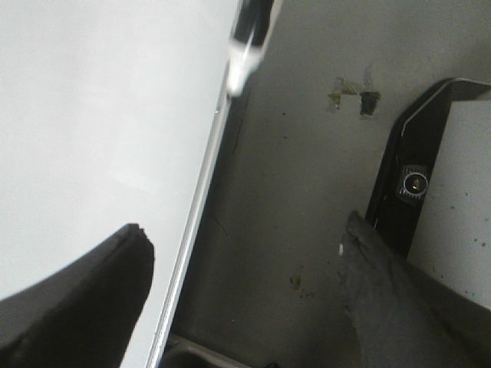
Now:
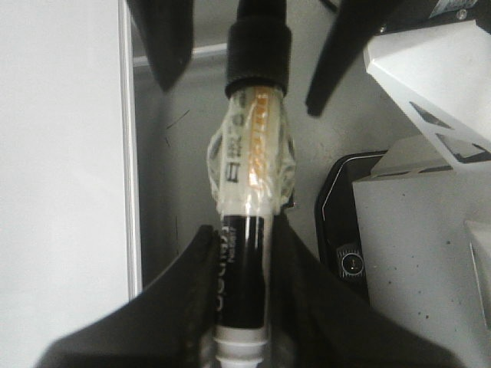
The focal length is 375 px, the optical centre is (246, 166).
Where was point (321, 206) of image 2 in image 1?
[403, 121]
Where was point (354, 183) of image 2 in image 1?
[454, 103]
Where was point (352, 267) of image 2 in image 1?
[414, 187]
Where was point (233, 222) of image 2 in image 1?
moved
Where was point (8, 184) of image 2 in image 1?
out of view
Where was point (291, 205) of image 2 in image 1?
[370, 113]
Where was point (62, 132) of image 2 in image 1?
out of view
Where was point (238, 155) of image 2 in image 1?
out of view
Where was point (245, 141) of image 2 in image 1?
moved
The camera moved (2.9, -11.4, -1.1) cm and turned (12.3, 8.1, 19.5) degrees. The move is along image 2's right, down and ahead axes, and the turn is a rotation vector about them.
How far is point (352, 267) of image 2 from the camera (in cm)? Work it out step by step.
In image 1: (414, 187)
Lens distortion: small
Corrected for the turn = (414, 187) rotated by (-12.3, -8.1, -19.5) degrees = (368, 218)
Shift in y = 218 - 267 = -49 px
Pixels from centre = 218 - 166 = 52 px
Depth = (focal length · move down - pixels from centre · move ahead) / shift = (375 · (-11.4) - 52 · (-1.1)) / (-49) = (-4275 - (-57.2)) / (-49) = -4217.8 / (-49) = 86.1 cm
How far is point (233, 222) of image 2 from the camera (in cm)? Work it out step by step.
In image 1: it moved, so can't triangulate
Depth by eye ≈ 10.8 cm
